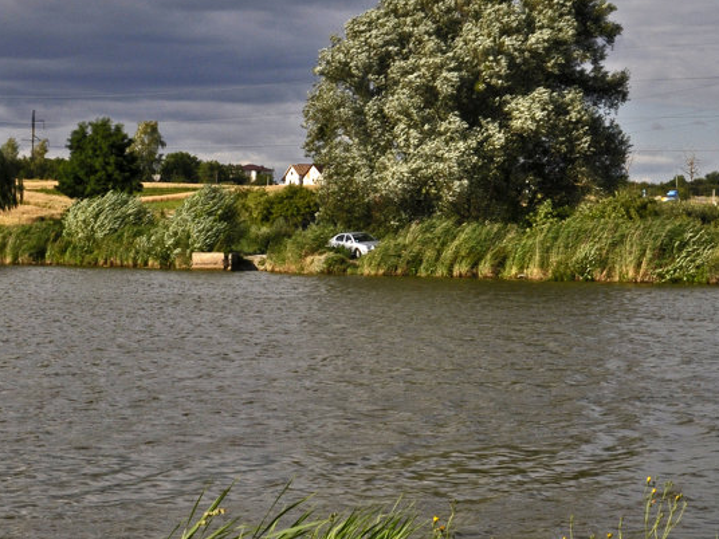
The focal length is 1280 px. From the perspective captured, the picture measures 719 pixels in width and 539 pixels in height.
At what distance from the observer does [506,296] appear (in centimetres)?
4019

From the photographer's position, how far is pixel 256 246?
6141cm

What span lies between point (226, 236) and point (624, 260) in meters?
19.7

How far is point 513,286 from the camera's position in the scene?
44.8m

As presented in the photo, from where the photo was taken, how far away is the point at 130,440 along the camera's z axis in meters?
16.6

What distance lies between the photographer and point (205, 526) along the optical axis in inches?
456

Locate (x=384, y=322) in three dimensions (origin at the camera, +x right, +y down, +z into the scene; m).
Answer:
(0.65, 1.36, 32.92)

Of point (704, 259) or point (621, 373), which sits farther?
point (704, 259)

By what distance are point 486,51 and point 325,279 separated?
12419 millimetres

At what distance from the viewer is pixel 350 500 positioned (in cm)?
1290

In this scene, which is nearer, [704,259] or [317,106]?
[704,259]

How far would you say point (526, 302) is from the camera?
38.2 meters

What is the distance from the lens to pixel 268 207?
227 feet

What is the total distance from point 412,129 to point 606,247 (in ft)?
38.3

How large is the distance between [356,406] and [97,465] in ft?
17.7

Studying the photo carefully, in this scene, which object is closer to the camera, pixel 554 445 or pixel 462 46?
pixel 554 445

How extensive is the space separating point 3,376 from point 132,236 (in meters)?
35.0

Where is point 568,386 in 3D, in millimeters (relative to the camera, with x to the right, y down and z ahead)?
(3512, 1976, 21335)

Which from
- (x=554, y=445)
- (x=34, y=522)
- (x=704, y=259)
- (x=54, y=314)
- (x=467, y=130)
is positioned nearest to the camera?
(x=34, y=522)

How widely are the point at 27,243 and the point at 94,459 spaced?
45.2m

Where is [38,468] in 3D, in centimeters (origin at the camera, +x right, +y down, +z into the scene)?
(-359, 224, 1480)

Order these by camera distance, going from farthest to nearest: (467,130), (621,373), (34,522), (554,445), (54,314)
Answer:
(467,130) > (54,314) > (621,373) > (554,445) > (34,522)

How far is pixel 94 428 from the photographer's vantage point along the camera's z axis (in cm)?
1750
